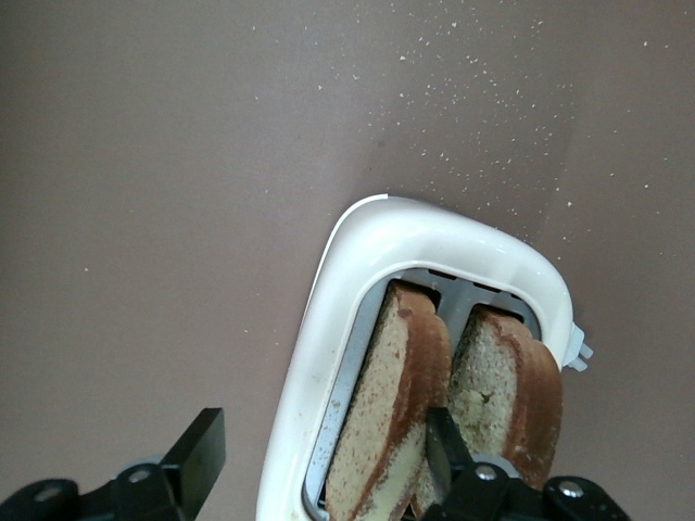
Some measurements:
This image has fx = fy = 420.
In this image, the depth of the toaster @ (325, 315) is roughly 0.195 meters.
In this image, the depth of the point at (184, 172) is roughly 0.338 meters.
In this image, the depth of the point at (268, 350) is roughly 0.367 meters.
In this image, the depth of the point at (154, 239) is roughly 0.348 meters.
In this image, the depth of the point at (104, 252) is roughly 0.350 meters.
In this image, the depth of the point at (264, 257) is roughly 0.352 meters.
The camera is separated from the point at (490, 42) by 0.321 meters.
